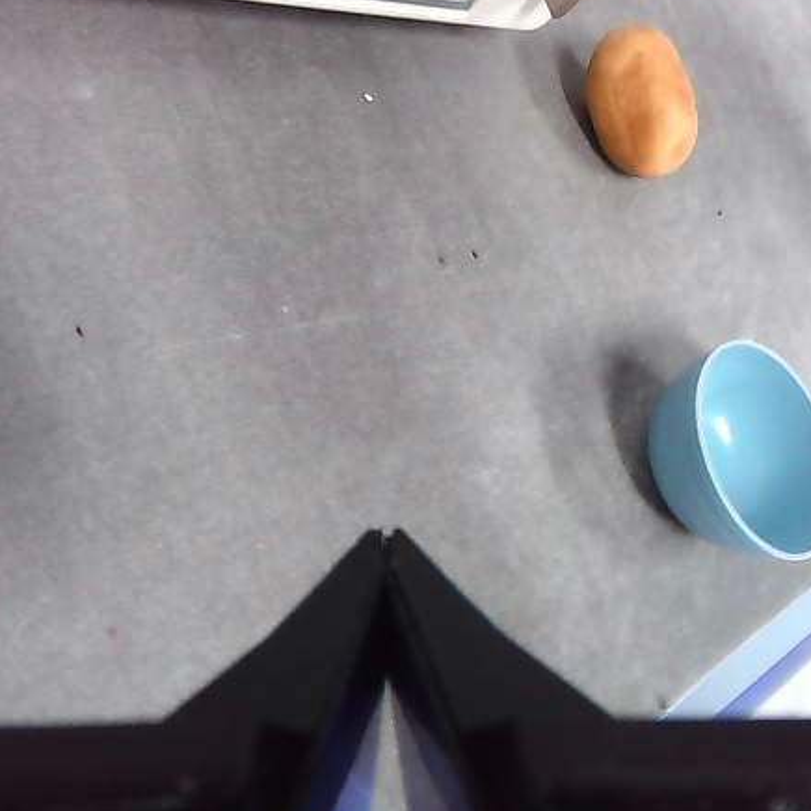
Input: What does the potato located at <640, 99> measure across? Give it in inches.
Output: 2.5 in.
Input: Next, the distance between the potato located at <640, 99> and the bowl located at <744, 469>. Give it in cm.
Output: 23.2 cm.
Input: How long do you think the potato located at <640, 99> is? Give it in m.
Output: 0.095 m.
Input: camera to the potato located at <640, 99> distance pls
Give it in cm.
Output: 51.3 cm.
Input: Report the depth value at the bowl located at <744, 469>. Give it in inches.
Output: 20.0 in.
